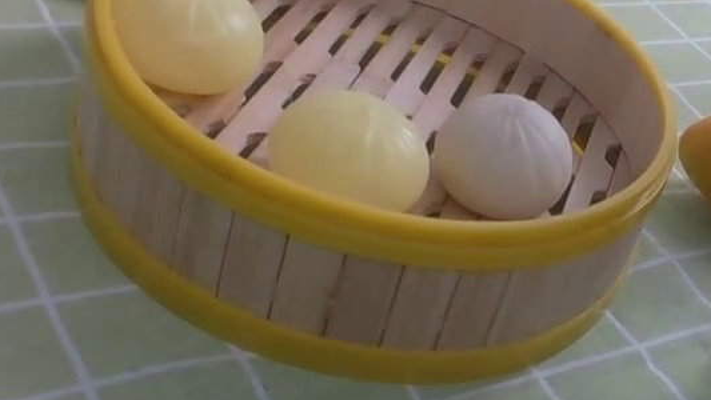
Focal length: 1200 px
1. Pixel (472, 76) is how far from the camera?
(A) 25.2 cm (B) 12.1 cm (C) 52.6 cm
C
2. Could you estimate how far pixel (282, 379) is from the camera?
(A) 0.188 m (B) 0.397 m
B
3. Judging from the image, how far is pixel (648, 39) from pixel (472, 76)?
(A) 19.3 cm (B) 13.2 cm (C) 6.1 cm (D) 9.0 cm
A
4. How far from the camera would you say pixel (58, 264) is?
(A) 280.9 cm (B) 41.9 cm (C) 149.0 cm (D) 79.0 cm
B
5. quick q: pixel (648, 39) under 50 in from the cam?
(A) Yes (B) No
A
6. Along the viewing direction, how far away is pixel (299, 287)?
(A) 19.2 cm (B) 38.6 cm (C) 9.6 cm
B
